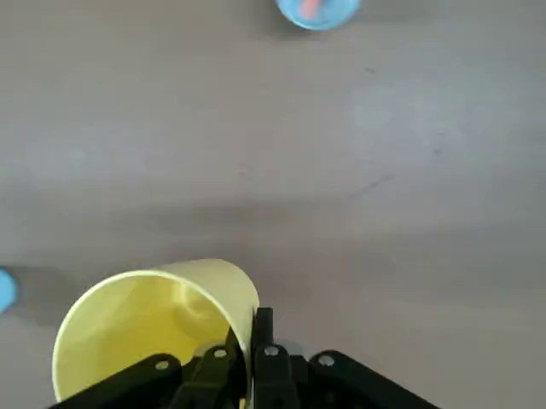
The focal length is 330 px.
The picture puts point column 353, row 256 at a depth of 34.2 centimetres.
Comparing how far point column 40, row 187 and point column 363, row 24 are from the camera, the farther is point column 40, row 187.
Out of point column 167, row 382 and point column 248, row 174, the one further from the camera is point column 248, row 174.
Point column 386, row 132 sits 32.2 centimetres from the camera.
In camera coordinates, point column 196, row 83 has a depth of 34.5 centimetres.
